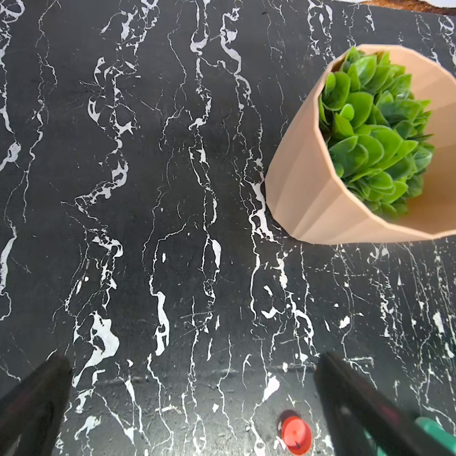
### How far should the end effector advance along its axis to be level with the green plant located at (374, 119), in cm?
10.9

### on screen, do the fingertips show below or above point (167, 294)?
below

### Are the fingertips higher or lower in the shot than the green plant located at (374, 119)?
lower

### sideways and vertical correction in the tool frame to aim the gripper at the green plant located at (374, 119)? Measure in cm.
right 11.3, then up 7.0

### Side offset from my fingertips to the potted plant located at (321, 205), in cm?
right 8.7

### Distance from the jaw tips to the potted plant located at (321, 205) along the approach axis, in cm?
10.0

